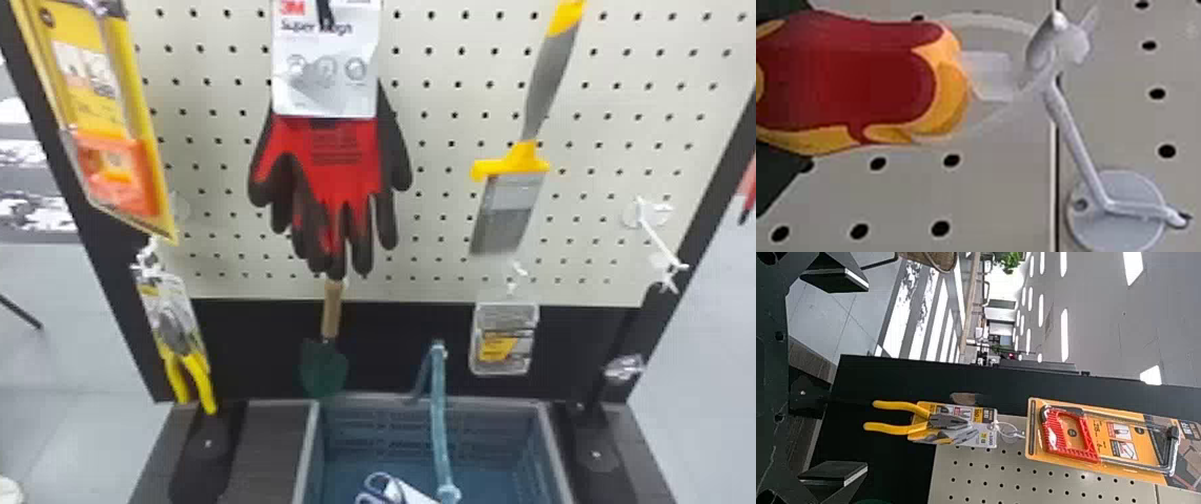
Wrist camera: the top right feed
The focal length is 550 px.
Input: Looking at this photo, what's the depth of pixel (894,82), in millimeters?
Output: 106 mm
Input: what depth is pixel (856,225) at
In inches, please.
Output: 8.1 in
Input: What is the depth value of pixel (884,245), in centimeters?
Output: 19.7 cm
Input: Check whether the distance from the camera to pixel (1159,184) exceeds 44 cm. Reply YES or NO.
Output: NO
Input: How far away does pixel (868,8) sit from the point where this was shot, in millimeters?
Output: 289 mm
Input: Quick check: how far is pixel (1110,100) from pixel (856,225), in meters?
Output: 0.106 m
